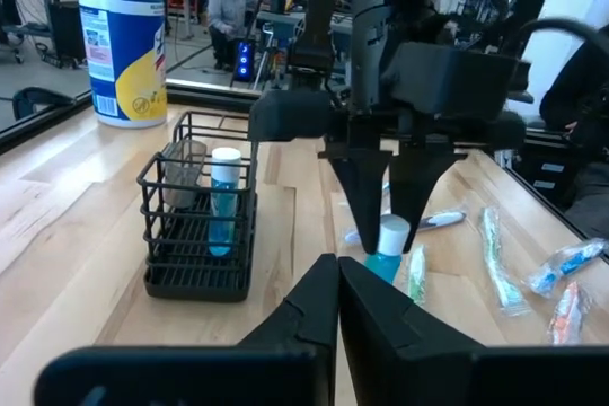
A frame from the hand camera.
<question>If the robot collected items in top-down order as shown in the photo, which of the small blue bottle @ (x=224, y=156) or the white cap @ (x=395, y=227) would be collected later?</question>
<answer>the white cap</answer>
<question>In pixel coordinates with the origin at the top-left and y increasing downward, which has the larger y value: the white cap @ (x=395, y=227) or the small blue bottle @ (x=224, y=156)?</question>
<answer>the white cap</answer>
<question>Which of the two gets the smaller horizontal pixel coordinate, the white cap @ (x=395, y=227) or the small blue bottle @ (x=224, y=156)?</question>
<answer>the small blue bottle</answer>
